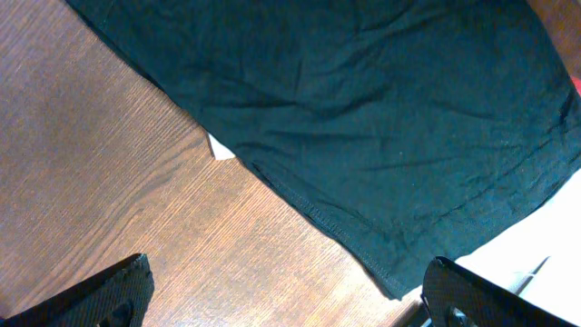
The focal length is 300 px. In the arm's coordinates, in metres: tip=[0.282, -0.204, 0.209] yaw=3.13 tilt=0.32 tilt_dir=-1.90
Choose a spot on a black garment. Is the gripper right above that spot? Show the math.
Black garment: pixel (392, 105)
Spot straight below the gripper: (268, 171)
Offset right in the image: about 0.130 m
Offset up in the image: about 0.068 m
Image right, in the arm's axes = (cos(yaw), sin(yaw)) = (cos(3.13), sin(3.13)) = (-1.000, 0.012)
Image up, in the arm's axes = (-sin(yaw), cos(yaw)) = (-0.012, -1.000)
Move = offset right * image right + offset up * image up = 0.130 * (-1.000, 0.012) + 0.068 * (-0.012, -1.000) = (-0.131, -0.066) m
Target = tip + move = (0.282, -0.204) + (-0.131, -0.066) = (0.151, -0.270) m
Distance to move = sqrt((-0.131)^2 + (-0.066)^2) = 0.147 m
Lined up (within 0.02 m)? 0.147 >= 0.02, so no
